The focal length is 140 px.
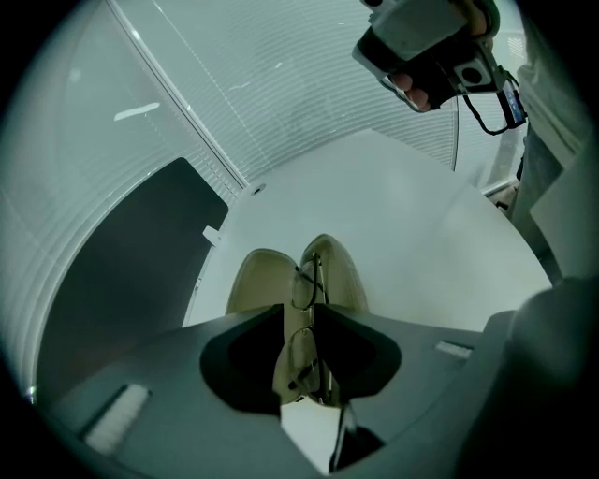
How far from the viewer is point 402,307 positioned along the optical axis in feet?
0.374

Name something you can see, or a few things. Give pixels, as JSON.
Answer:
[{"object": "thin-framed glasses", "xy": [305, 285]}]

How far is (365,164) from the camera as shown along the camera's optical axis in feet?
0.958

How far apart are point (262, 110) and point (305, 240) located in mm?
529

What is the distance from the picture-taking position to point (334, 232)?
0.699 ft

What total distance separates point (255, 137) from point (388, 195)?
0.539 metres

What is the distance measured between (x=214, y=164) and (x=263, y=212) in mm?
396

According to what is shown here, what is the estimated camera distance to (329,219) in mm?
235

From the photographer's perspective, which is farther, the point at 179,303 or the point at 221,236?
the point at 221,236

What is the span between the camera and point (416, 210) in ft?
0.551

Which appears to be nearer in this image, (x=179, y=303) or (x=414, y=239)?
(x=414, y=239)

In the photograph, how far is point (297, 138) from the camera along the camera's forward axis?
0.488 metres

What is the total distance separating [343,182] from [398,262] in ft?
0.670

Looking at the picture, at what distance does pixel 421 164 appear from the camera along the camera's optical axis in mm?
212

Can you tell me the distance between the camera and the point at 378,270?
0.488ft

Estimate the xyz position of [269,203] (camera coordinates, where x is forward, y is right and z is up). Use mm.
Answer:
(380, -86, 96)

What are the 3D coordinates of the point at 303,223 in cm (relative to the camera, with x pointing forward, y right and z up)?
(26.0, 0.7, 2.7)

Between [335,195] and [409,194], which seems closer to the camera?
[409,194]
